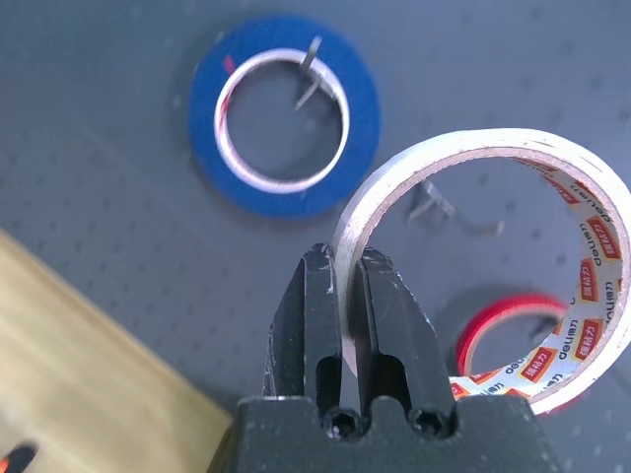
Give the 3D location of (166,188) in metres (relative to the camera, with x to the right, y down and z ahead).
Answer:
(-0.101, -0.030, 0.275)

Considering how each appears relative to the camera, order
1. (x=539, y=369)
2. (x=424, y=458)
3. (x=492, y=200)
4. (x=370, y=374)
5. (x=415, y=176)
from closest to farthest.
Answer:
(x=424, y=458) → (x=370, y=374) → (x=415, y=176) → (x=539, y=369) → (x=492, y=200)

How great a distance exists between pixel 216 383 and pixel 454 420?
0.30 metres

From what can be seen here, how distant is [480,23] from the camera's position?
0.679 feet

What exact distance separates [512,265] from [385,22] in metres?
0.16

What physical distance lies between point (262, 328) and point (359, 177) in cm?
14.0

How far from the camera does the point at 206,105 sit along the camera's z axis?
0.24m

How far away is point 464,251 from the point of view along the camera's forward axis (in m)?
0.25

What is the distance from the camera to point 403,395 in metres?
0.07

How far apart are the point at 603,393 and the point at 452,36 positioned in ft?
0.84

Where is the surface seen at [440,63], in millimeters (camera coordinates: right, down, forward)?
(71, -93, 217)

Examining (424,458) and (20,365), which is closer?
(424,458)

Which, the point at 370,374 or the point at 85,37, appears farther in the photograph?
the point at 85,37

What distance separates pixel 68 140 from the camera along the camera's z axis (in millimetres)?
278

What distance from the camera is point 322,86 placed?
0.23 meters

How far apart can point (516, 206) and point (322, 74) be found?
0.453 feet

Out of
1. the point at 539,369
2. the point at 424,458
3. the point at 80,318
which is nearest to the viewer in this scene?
the point at 424,458

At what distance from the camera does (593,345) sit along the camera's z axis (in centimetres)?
11.7

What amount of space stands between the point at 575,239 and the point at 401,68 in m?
0.15

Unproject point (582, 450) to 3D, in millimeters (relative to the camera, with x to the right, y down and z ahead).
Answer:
(198, 160, 284)

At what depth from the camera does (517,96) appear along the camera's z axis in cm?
21.5

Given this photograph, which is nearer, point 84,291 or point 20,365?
point 20,365

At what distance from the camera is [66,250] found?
0.31 meters
